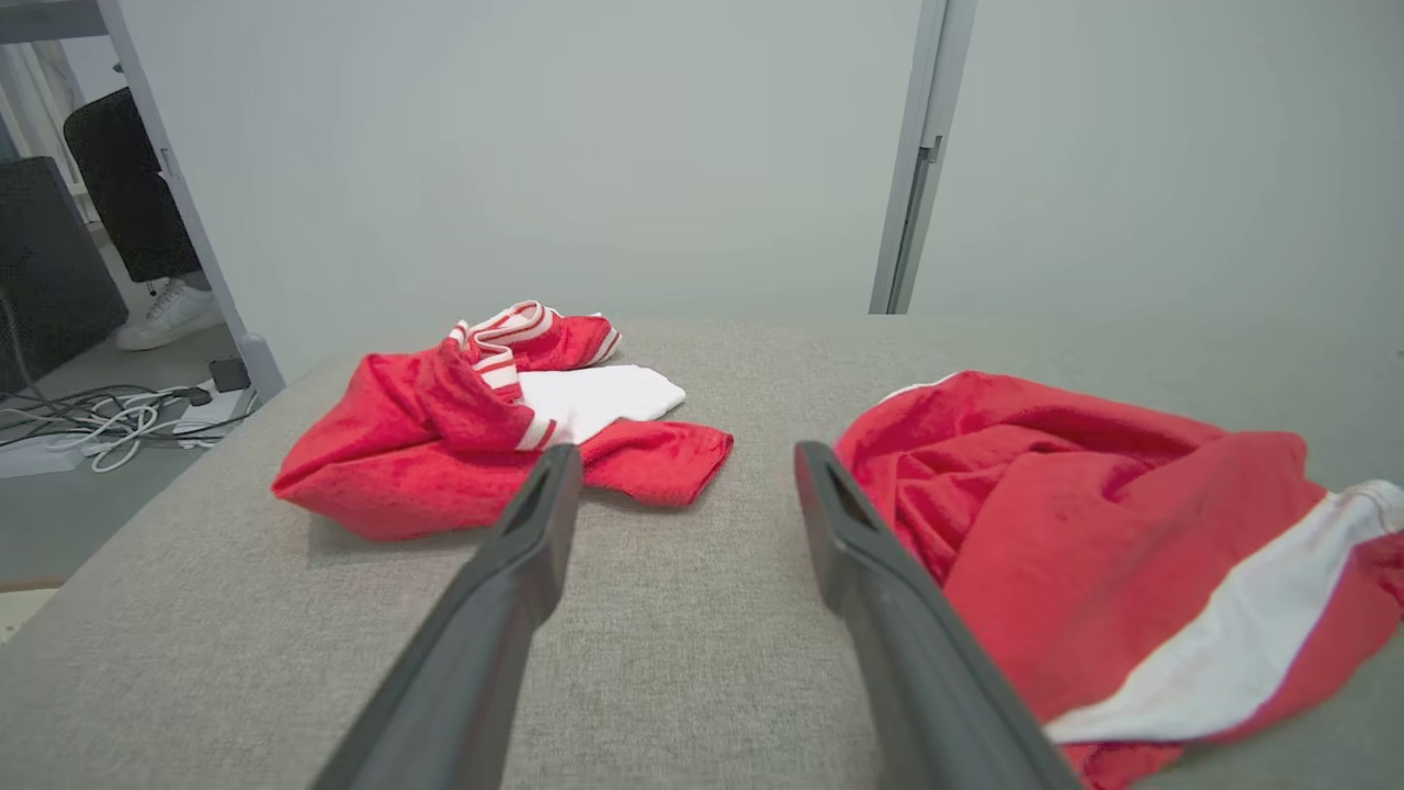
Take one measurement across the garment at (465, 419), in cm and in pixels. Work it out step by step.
True size ≈ 20.6 cm
Opposite edges: (299, 439), (682, 394)
Apparent size = √((682 - 299)² + (439 - 394)²) = 386 px
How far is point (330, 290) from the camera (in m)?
0.777
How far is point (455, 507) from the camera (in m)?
0.242
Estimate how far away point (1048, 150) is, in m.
0.733
